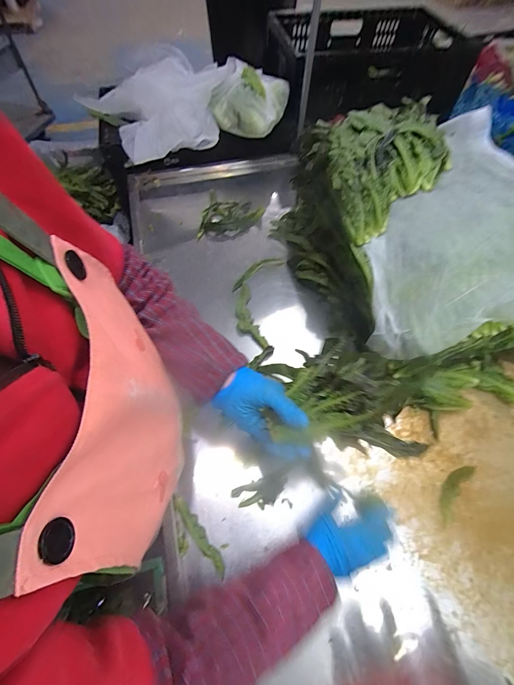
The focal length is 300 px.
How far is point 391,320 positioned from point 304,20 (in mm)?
1285

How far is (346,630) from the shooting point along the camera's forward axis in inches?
17.03

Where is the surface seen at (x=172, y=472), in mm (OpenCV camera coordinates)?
(-97, 150, 346)

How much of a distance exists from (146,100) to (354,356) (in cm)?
97.3

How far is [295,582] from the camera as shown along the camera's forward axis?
1.212ft

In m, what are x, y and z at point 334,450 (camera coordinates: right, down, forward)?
(0.141, 0.196, 0.545)

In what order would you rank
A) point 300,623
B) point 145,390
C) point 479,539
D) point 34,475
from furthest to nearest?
1. point 479,539
2. point 300,623
3. point 145,390
4. point 34,475

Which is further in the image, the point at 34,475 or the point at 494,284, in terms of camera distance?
the point at 494,284

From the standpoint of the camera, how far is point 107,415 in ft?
0.696

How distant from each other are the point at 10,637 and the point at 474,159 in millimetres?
926

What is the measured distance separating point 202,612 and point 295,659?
0.215 metres

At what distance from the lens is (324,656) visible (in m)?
0.421

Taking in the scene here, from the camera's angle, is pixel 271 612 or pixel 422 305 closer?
pixel 271 612

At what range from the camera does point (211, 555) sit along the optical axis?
0.462 meters

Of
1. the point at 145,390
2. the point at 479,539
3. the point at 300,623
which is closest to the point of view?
the point at 145,390

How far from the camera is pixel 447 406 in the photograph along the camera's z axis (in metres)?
0.567

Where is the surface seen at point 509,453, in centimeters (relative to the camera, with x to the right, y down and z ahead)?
(46.8, 20.5, 55.8)

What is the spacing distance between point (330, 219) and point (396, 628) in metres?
0.709

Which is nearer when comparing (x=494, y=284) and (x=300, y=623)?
(x=300, y=623)

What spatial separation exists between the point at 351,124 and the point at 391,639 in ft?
2.815

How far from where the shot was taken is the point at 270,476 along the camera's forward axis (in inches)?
20.51

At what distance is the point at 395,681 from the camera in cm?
40.6

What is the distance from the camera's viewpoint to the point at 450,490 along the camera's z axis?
519 millimetres
